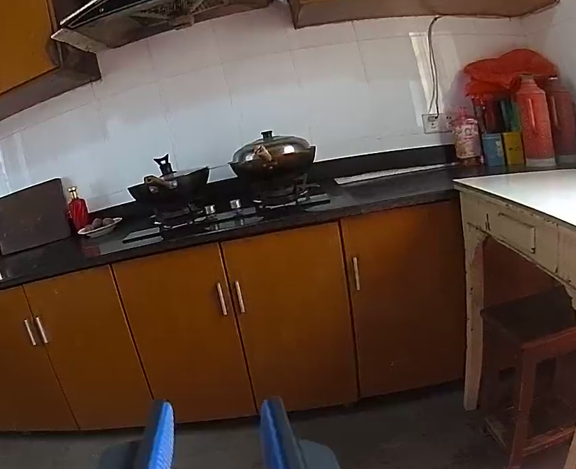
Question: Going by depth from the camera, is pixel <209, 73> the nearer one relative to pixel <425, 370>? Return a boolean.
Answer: false

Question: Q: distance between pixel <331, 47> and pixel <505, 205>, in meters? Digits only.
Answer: 1.1

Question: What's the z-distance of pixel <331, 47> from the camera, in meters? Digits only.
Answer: 1.7

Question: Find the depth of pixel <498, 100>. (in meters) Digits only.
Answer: 1.6

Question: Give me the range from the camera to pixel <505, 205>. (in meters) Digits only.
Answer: 0.9

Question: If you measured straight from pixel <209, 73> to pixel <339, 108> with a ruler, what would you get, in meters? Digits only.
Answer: 0.6

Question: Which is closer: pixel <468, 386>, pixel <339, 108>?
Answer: pixel <468, 386>

